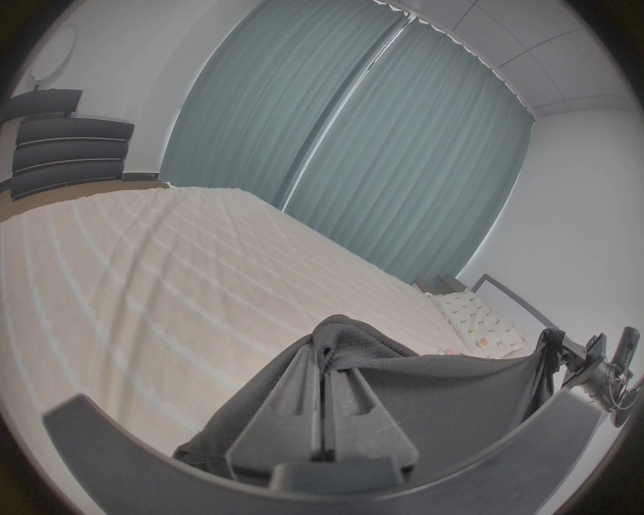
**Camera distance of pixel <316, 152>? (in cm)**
128 centimeters

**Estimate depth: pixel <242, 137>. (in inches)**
50 inches

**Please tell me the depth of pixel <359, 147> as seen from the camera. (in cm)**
123 centimeters

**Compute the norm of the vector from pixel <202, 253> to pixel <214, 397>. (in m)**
0.33 meters

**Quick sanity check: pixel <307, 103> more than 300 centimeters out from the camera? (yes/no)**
no

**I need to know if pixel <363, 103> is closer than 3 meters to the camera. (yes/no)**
yes

